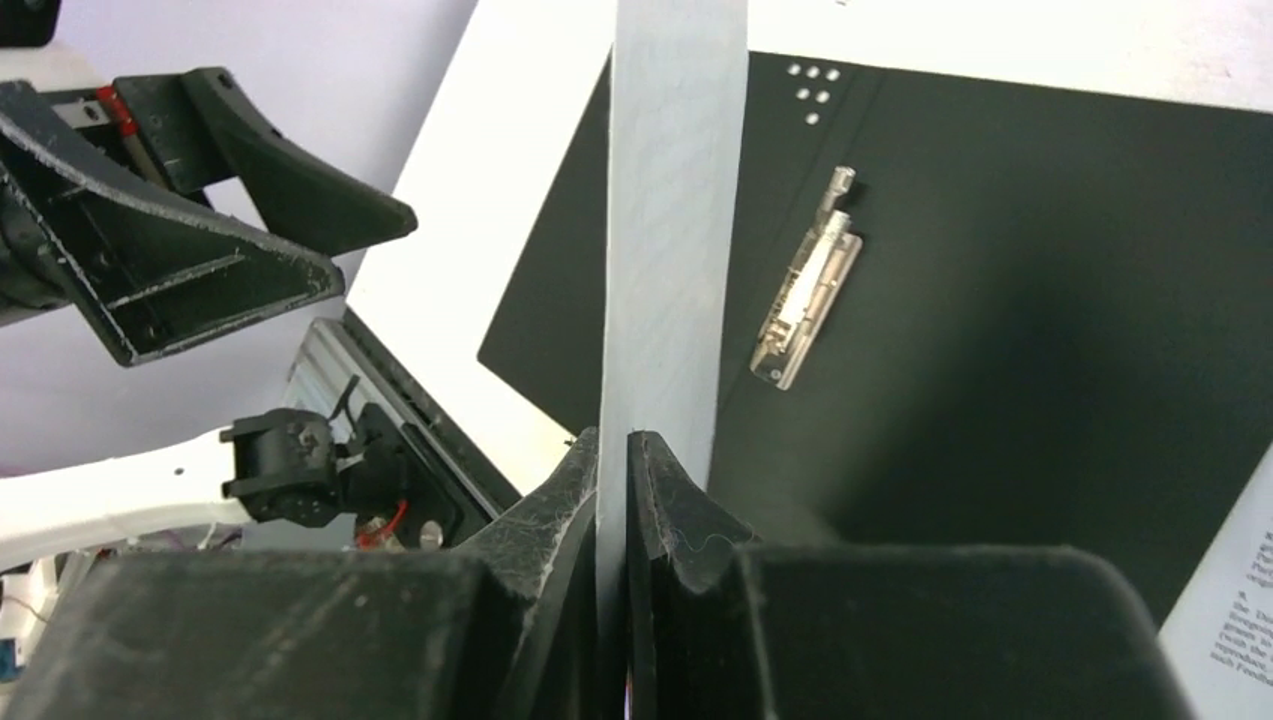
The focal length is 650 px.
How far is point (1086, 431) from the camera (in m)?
0.295
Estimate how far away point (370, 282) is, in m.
0.743
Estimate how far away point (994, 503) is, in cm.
31.2
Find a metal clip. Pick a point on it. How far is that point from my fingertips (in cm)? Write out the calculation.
Where the fingertips would meet: pixel (618, 439), depth ≈ 14.9 cm
Metal clip: pixel (829, 248), depth ≈ 38.4 cm
Ahead = object depth - fingertip depth = 38.4 - 14.9 = 23.5 cm
Right of the fingertips ≈ 11.9 cm
Down from the fingertips ≈ -8.4 cm
Total distance = √(ahead² + right² + down²) = √(23.5² + 11.9² + (-8.4)²) = 27.6 cm
